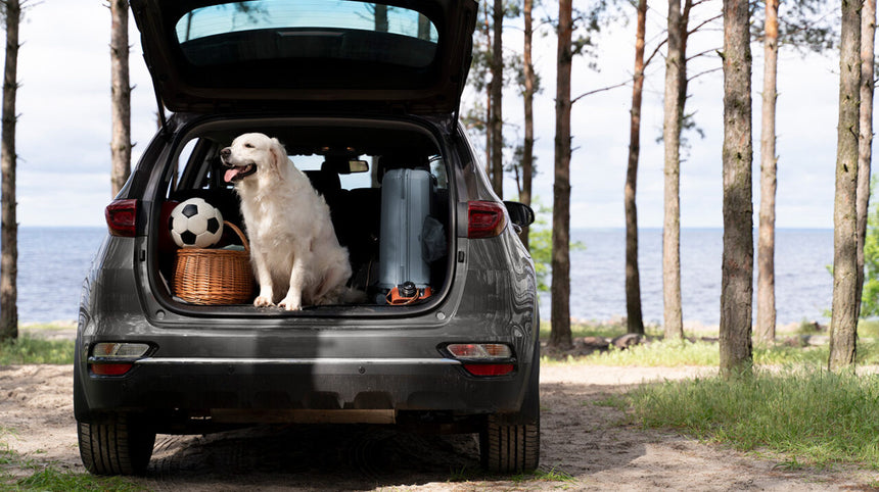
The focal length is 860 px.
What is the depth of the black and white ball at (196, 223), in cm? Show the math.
Endpoints: (169, 223), (224, 223)
Real size ≈ 30.9 cm
Size in pixels = 224 − 169 = 55 px
Distance from the camera = focal length × real size ÷ size in pixels = 860 × 30.9 ÷ 55 = 483.2 cm
